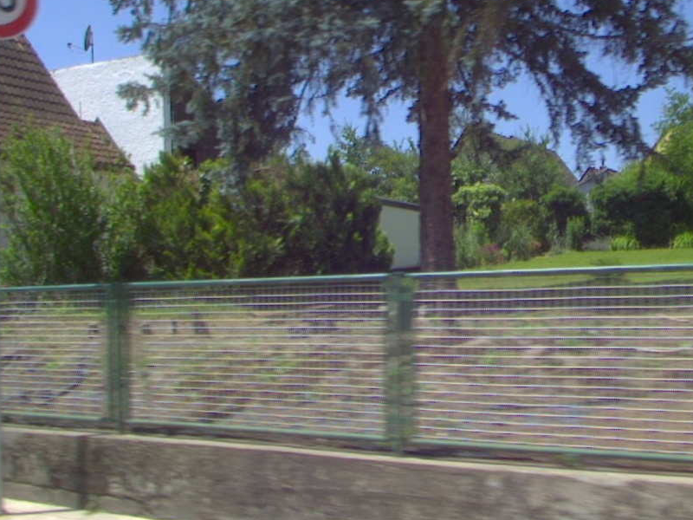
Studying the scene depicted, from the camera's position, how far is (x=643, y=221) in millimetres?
34190

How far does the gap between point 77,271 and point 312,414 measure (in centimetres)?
967

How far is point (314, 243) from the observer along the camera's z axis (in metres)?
15.1

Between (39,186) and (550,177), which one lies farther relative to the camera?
(550,177)

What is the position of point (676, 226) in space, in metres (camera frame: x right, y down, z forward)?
(13.46, -1.34, 33.57)

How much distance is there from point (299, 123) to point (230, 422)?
1076cm

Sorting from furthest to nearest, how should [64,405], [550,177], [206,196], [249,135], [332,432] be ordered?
[550,177]
[206,196]
[249,135]
[64,405]
[332,432]

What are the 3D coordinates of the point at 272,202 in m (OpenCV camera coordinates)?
(-1.27, -0.96, 15.26)

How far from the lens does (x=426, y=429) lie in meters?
4.76

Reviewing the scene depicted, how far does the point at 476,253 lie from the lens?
26.2 meters

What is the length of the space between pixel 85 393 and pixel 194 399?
1187 mm

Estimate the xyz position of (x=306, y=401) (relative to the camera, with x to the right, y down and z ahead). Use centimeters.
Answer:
(-23, 82, 514)

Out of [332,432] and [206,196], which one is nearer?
[332,432]

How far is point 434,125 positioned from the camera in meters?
12.8

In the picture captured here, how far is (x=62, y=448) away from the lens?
562cm

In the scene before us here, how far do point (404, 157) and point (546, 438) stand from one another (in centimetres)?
3864

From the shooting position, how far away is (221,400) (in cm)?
585

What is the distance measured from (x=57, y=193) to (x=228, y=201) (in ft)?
9.04

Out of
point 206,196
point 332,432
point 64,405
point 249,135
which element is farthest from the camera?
point 206,196

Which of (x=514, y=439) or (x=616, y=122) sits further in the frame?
(x=616, y=122)

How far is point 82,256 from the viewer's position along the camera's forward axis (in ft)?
45.7

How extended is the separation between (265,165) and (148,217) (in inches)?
82.3

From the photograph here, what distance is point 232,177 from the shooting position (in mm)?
13481
